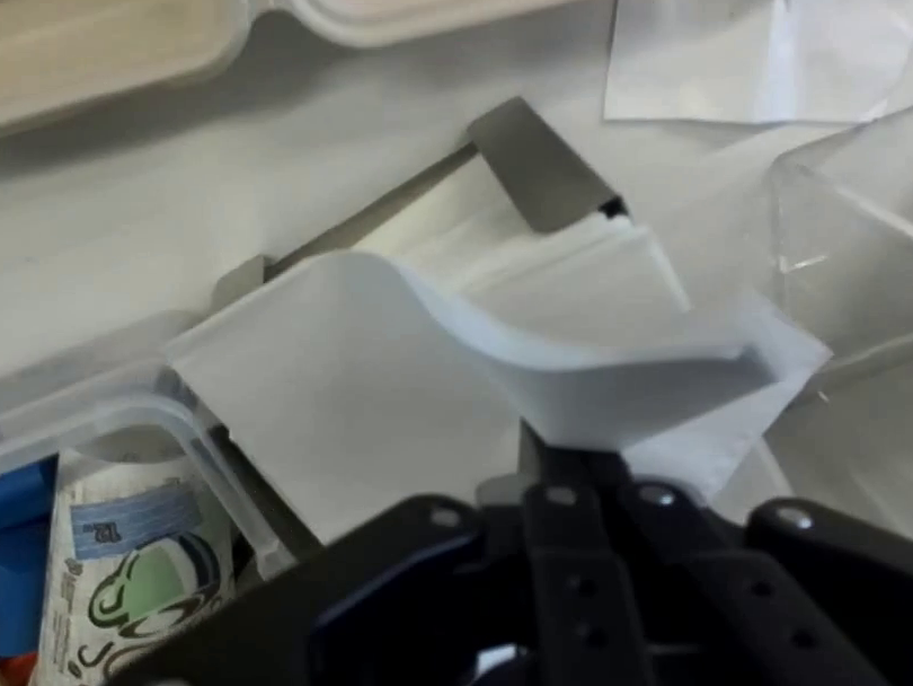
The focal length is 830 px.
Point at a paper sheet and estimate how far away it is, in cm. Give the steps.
Pixel: (758, 44)
Opposite edges: (613, 45), (912, 45)
Size in pixels = 912 − 613 = 299 px
Physical size ≈ 11.9 cm
Depth = focal length × physical size ÷ size in pixels = 830 × 11.9 ÷ 299 = 33.0 cm
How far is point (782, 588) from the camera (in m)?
0.097
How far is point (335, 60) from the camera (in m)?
0.295
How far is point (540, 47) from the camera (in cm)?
30.2
